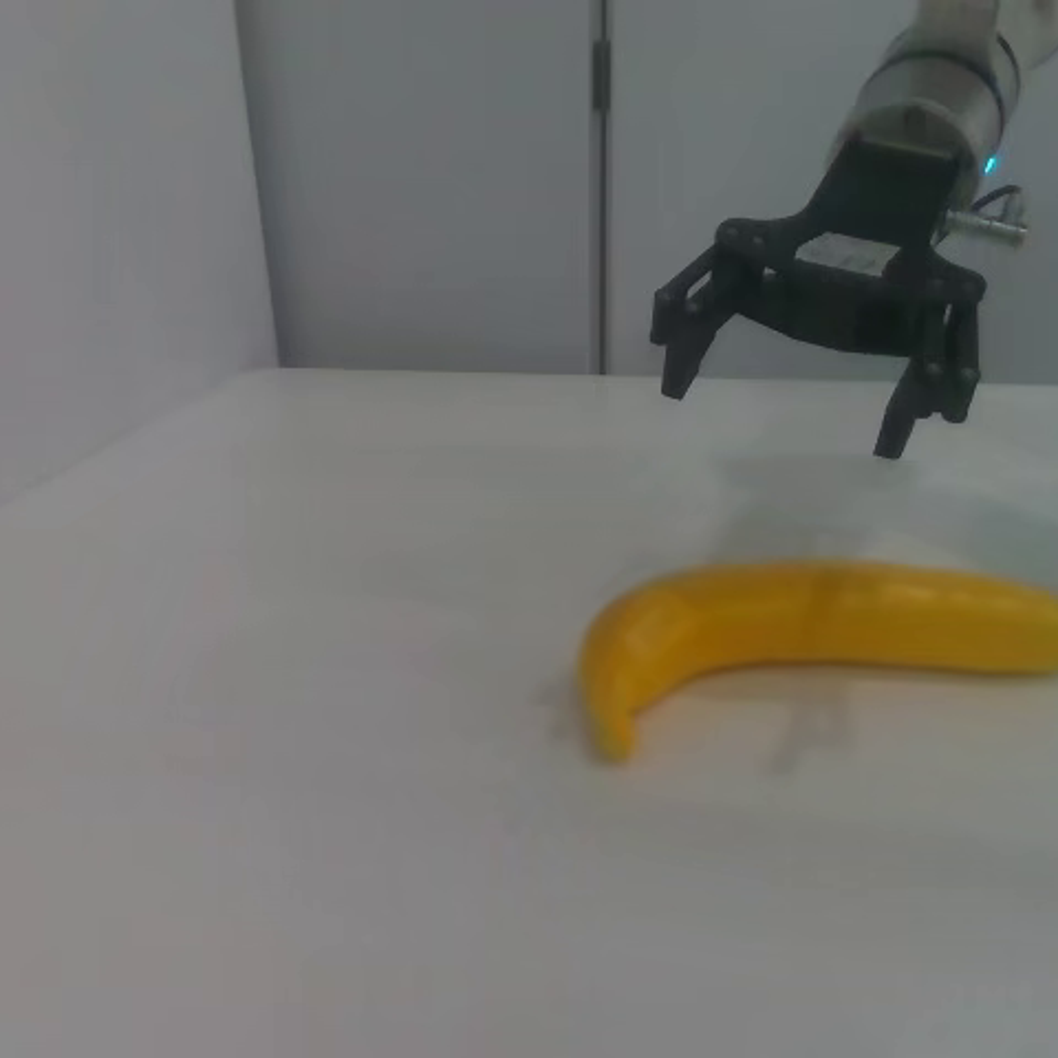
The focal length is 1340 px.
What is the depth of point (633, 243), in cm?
88.8
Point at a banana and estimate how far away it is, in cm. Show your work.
Position in the image: (693, 622)
Edges: (580, 681), (1033, 588)
Size in pixels = sqrt((1033 - 580)^2 + (681 - 588)^2) = 462 px
Actual size ≈ 16.6 cm
Depth = focal length * actual size / size in pixels = 1340 * 16.6 / 462 = 48.1 cm
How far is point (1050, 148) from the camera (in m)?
0.81
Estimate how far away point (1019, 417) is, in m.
0.74
